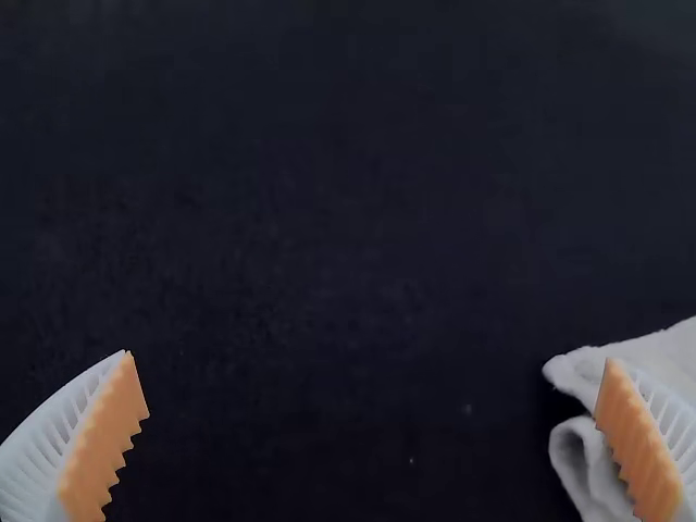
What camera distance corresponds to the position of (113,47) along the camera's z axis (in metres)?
0.308

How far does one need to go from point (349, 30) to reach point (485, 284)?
0.197 meters

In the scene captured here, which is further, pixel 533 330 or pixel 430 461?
pixel 533 330

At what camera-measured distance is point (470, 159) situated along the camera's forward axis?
329mm

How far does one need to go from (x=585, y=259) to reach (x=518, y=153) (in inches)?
3.02

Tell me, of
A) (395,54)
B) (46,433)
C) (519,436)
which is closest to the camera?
(46,433)

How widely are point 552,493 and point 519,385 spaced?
53 millimetres

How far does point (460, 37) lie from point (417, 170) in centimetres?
14.8

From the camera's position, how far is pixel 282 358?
0.781 ft

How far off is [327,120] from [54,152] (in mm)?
150

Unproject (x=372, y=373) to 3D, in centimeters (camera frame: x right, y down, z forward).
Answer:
(-0.1, 4.2, 24.5)

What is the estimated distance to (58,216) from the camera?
0.792 ft

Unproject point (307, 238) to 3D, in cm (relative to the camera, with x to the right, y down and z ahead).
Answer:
(-3.1, -1.5, 27.2)

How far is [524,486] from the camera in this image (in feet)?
0.769

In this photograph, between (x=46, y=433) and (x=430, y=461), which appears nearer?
(x=46, y=433)

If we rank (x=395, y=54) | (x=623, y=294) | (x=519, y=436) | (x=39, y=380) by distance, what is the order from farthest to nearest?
1. (x=395, y=54)
2. (x=623, y=294)
3. (x=519, y=436)
4. (x=39, y=380)

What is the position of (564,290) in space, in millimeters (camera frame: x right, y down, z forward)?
(98, 10, 297)

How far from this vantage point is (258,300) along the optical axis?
0.249 metres

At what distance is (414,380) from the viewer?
24.9 cm

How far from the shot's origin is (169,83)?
302 millimetres

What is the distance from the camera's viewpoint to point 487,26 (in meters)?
0.419

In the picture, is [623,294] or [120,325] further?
[623,294]

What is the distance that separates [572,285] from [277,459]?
6.94 inches
